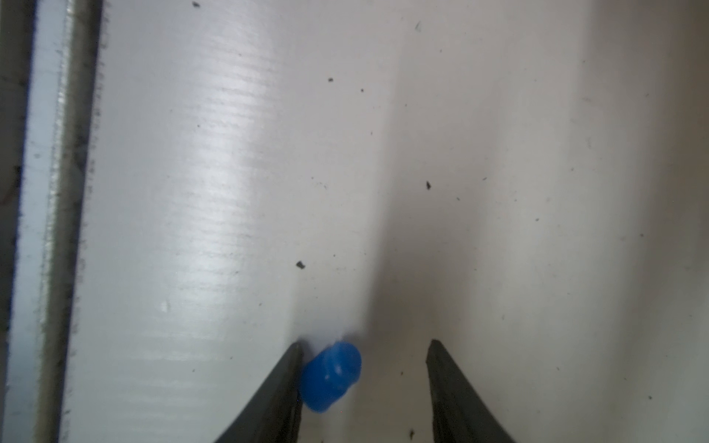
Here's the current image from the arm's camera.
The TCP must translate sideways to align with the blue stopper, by 0.4 inches left.
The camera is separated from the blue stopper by 3.3 inches.
